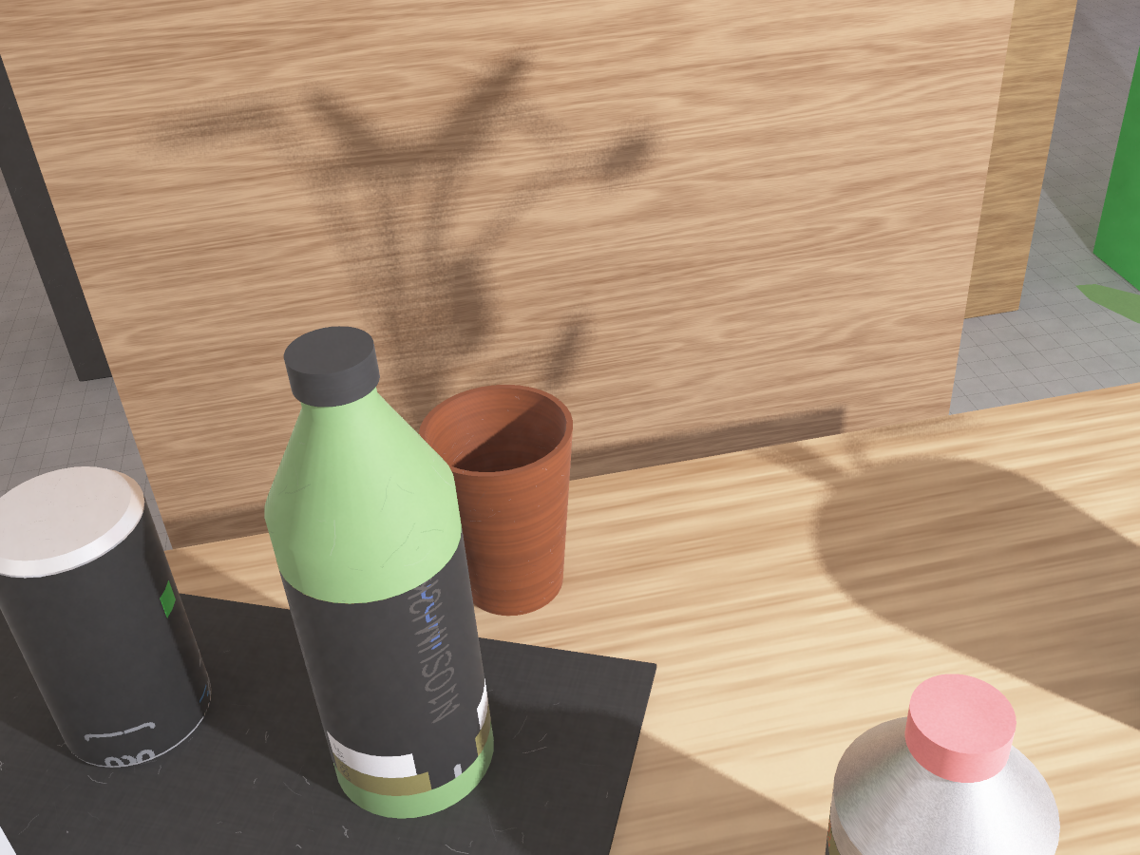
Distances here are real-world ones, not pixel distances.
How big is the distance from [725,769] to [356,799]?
0.16 m

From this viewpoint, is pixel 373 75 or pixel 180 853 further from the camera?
pixel 373 75

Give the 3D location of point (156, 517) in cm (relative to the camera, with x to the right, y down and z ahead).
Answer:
(-57.8, 12.6, 164.0)

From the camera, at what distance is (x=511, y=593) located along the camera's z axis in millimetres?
569

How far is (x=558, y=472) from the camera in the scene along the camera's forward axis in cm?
53.4

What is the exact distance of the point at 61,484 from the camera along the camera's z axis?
0.48 m

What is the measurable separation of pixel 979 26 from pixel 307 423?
72.8 cm

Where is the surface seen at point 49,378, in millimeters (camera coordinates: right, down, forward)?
(-866, -81, 1953)

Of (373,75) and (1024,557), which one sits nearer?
(1024,557)

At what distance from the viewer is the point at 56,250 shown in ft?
5.91

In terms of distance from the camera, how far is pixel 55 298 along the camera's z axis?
184.4 centimetres

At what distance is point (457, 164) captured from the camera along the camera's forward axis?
0.89m

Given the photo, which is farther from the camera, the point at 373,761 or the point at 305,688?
the point at 305,688

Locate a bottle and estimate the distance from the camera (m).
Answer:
(378,586), 0.410 m

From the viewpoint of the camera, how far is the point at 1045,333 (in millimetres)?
1881

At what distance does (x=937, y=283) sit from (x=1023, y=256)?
932 millimetres

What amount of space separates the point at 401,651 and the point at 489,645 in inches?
5.33

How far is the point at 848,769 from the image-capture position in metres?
0.37
